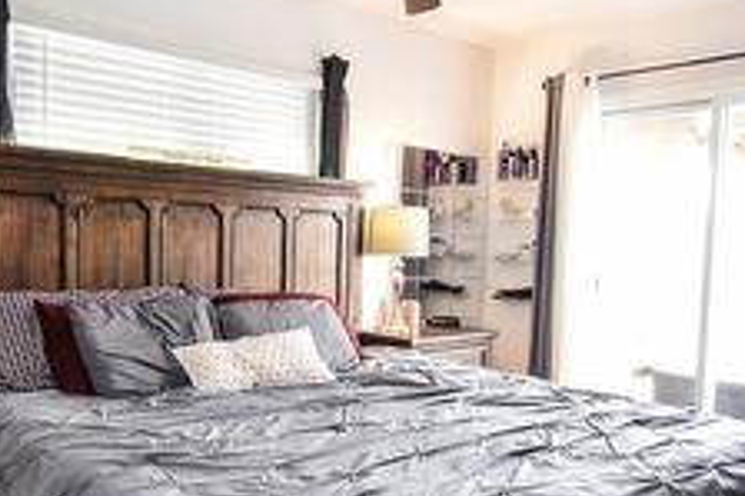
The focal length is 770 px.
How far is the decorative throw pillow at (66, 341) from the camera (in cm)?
265.4
